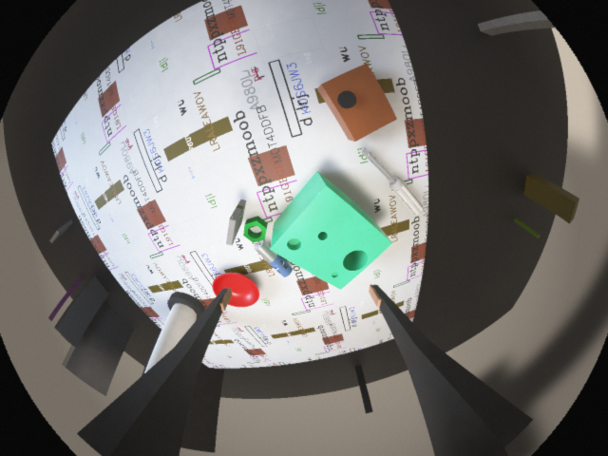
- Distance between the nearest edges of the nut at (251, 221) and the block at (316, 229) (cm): 0.9
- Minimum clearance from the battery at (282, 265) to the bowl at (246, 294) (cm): 4.4
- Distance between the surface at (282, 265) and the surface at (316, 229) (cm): 11.3
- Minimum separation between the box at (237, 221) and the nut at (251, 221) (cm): 0.6
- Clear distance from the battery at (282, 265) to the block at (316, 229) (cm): 2.9
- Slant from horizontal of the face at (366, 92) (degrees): 0
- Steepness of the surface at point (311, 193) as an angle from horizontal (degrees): 90
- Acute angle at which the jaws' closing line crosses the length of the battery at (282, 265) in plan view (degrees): 55
